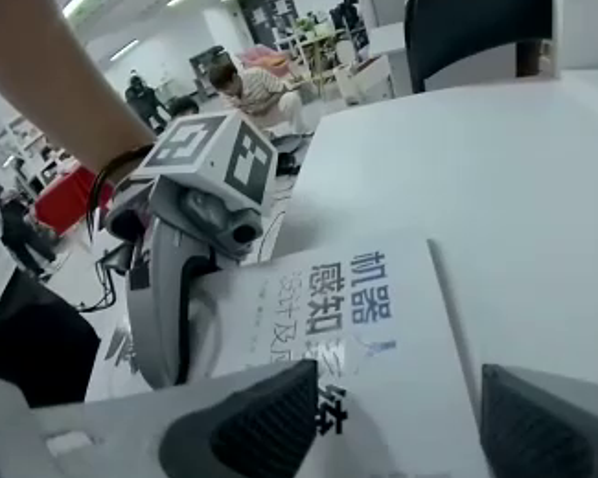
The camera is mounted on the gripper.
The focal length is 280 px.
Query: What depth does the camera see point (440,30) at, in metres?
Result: The camera is 0.323 m from point (440,30).
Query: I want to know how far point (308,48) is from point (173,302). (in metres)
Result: About 3.889 m, straight-line.
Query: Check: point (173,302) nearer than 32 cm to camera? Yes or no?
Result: Yes
